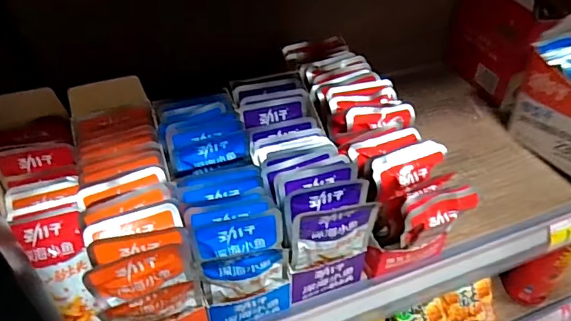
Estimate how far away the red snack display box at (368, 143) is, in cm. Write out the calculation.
Endpoints: (339, 36), (423, 260)
Real span ≈ 24.1 cm
Apparent span = √((423 − 339)² + (260 − 36)²) = 239 px
Focal length ≈ 480 px
Depth = focal length × real span ÷ apparent span = 480 × 24.1 ÷ 239 = 48.4 cm
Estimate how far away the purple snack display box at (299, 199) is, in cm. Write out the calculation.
Endpoints: (273, 76), (336, 288)
Real span ≈ 21.0 cm
Apparent span = √((336 − 273)² + (288 − 76)²) = 221 px
Depth = focal length × real span ÷ apparent span = 480 × 21.0 ÷ 221 = 45.6 cm
